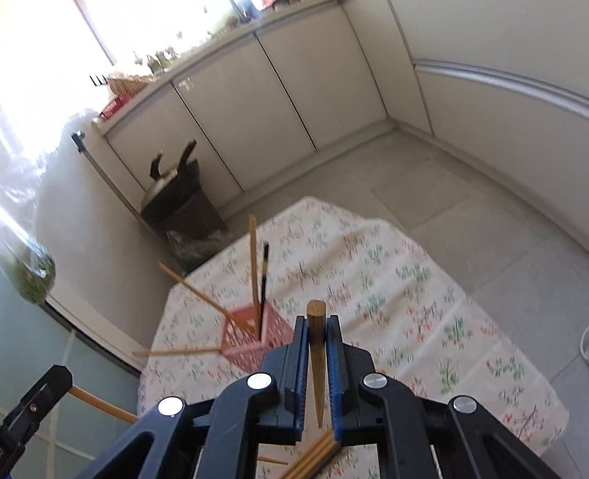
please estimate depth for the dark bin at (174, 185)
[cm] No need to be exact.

97 cm

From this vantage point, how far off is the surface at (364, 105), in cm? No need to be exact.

124 cm

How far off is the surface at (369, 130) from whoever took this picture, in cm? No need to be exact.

133 cm

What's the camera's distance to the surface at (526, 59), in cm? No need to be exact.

36 cm

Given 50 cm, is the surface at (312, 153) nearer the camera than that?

no

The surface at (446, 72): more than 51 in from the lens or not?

no

